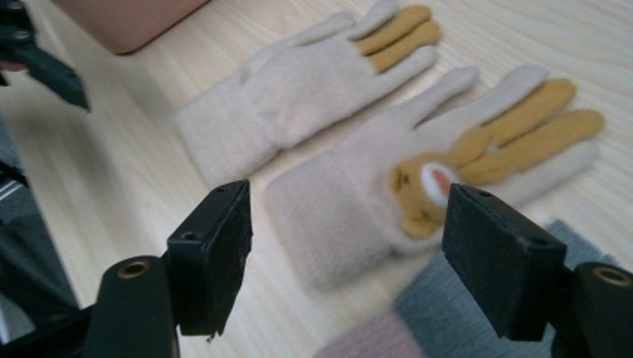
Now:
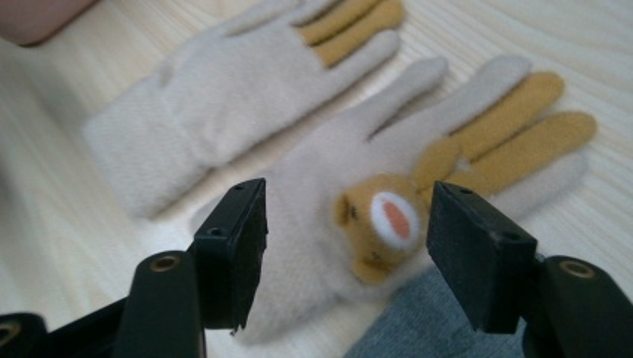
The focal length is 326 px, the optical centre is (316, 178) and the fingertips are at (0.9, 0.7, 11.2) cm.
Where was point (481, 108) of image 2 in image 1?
[507, 105]
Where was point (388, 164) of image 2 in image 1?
[432, 146]
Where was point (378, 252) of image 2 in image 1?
[426, 210]
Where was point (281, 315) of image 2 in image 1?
[345, 260]
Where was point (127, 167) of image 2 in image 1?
[213, 145]
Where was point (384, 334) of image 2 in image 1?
[430, 280]
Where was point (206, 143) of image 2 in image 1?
[279, 128]
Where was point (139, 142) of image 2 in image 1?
[223, 126]
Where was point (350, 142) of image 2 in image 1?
[398, 130]
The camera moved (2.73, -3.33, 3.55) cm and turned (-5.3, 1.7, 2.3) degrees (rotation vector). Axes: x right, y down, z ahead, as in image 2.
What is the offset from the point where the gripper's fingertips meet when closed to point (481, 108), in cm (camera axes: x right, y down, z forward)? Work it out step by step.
Same point in image 1: (507, 105)
Lens distortion: small
Corrected for the turn = (507, 105) rotated by (5.3, -1.7, -2.3) degrees = (495, 67)
Shift in y = 67 - 108 = -41 px
Pixels from centre = 67 - 178 = -111 px
Depth = (focal length * move down - pixels from centre * move ahead) / shift = (326 * (-3.33) - (-111) * 3.55) / (-41) = (-1085.58 - (-394.05)) / (-41) = -691.53 / (-41) = 16.9 cm
Right of the camera = (x - centre x) * depth / focal length = (481 - 316) * 16.9 / 326 = 8.6 cm
Down from the camera = (y - centre y) * depth / focal length = (108 - 178) * 16.9 / 326 = -3.6 cm
From the fingertips = (right, down, depth) - fingertips = (8.6, -3.6, 16.9) - (0.9, 0.7, 11.2) = (7.7, -4.3, 5.7) cm
If I closed now, would that point be between the fingertips? no
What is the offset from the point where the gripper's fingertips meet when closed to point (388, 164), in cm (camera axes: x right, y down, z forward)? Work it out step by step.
Same point in image 1: (432, 146)
Lens distortion: small
Corrected for the turn = (432, 146) rotated by (5.3, -1.7, -2.3) degrees = (421, 111)
Shift in y = 111 - 164 = -53 px
Pixels from centre = 111 - 178 = -67 px
Depth = (focal length * move down - pixels from centre * move ahead) / shift = (326 * (-3.33) - (-67) * 3.55) / (-53) = (-1085.58 - (-237.85)) / (-53) = -847.73 / (-53) = 16.0 cm
Right of the camera = (x - centre x) * depth / focal length = (388 - 316) * 16.0 / 326 = 3.5 cm
Down from the camera = (y - centre y) * depth / focal length = (164 - 178) * 16.0 / 326 = -0.7 cm
From the fingertips = (right, down, depth) - fingertips = (3.5, -0.7, 16.0) - (0.9, 0.7, 11.2) = (2.6, -1.4, 4.8) cm
If I closed now, would that point be between the fingertips? no
